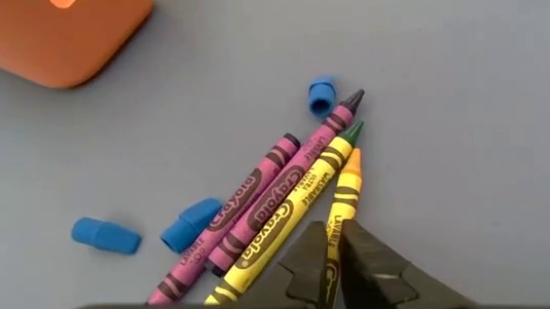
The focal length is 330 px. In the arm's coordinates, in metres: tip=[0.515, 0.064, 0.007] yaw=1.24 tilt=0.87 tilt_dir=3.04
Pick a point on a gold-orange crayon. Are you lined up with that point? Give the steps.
Gold-orange crayon: at (346, 178)
Where the gripper would land if lowered vertically: (340, 244)
Gap right in the picture ≈ 0.004 m
Gap up in the picture ≈ 0.023 m
Picture right, in the arm's axes = (cos(yaw), sin(yaw)) = (cos(1.24), sin(1.24)) = (0.325, 0.946)
Picture up, in the arm's axes = (-sin(yaw), cos(yaw)) = (-0.946, 0.325)
Move = gap right × picture right + gap up × picture up = 0.004 × (0.325, 0.946) + 0.023 × (-0.946, 0.325) = (-0.020, 0.011) m
New position = tip + move = (0.515, 0.064) + (-0.020, 0.011) = (0.495, 0.075) m
Length of the move = √((-0.020)² + 0.011²) = 0.023 m
Lined up (within 0.02 m)? 0.023 ≥ 0.02, so no
